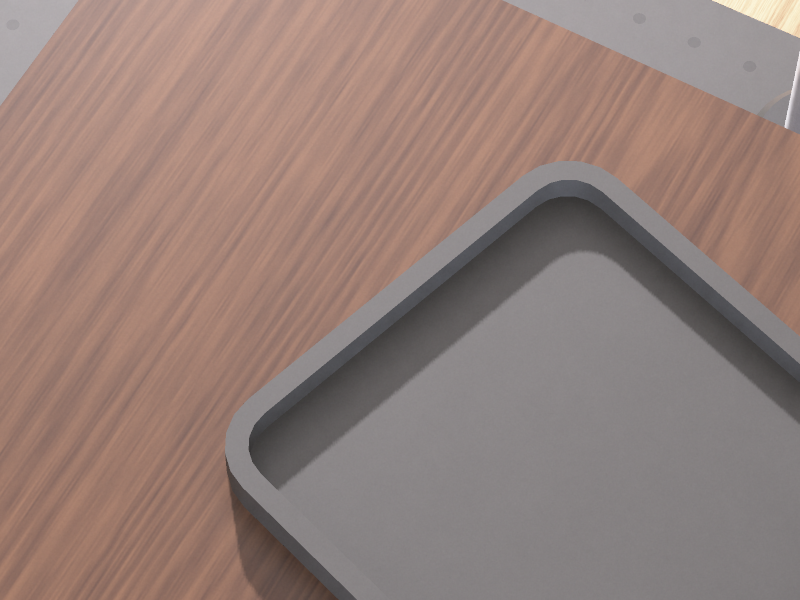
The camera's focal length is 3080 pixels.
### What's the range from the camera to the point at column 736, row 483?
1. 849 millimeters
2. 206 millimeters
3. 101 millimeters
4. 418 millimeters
1

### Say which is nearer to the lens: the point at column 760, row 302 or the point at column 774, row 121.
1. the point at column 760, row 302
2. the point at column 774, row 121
1

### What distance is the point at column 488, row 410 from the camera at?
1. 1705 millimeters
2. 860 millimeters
2

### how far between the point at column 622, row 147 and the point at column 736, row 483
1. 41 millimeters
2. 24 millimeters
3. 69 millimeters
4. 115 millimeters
4

